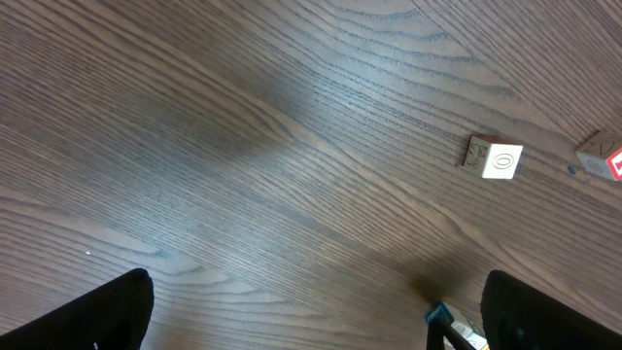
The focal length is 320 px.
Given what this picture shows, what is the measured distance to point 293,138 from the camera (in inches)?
10.35

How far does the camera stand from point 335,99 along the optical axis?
257mm

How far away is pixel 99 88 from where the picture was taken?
22.9 cm

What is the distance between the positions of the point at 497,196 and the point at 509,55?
13.3 centimetres

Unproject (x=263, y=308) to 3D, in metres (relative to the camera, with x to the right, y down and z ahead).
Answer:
(-0.050, 0.136, 0.322)

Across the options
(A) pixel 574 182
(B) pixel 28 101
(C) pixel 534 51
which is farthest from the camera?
(A) pixel 574 182

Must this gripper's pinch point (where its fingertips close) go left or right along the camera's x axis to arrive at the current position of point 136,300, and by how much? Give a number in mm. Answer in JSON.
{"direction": "left", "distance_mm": 47}

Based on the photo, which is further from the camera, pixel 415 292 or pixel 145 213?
pixel 415 292

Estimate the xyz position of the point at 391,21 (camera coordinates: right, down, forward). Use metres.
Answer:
(0.060, -0.118, 0.242)

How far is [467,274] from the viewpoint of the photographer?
346 millimetres

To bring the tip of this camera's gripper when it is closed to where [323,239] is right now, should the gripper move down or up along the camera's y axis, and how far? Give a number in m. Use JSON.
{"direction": "down", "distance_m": 0.027}

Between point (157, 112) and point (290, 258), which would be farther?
point (290, 258)

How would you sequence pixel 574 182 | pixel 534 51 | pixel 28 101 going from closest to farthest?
pixel 28 101
pixel 534 51
pixel 574 182

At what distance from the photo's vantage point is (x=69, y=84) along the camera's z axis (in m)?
0.23

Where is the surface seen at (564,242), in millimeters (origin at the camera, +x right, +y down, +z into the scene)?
(281, 75, 349)

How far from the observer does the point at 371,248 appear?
314 millimetres

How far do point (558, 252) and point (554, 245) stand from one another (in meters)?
0.01

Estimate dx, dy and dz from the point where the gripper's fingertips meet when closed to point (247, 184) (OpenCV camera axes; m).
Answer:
(-0.055, -0.026, 0.176)

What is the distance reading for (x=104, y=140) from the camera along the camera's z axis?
242 millimetres

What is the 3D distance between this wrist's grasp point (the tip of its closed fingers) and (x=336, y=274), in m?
0.23

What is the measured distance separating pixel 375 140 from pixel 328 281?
0.15 meters

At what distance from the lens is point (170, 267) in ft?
0.95

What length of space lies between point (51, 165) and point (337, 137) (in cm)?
22.8

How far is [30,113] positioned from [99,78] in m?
0.06

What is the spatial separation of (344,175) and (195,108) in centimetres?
13.5

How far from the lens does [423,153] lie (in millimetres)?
285
